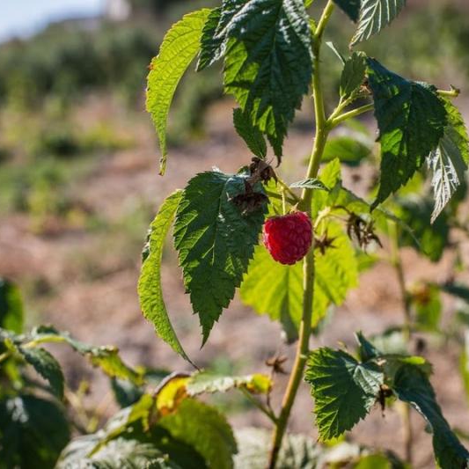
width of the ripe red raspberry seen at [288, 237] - 22 mm
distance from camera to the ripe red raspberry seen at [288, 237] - 472 mm
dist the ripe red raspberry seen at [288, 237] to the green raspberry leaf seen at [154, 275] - 57 mm
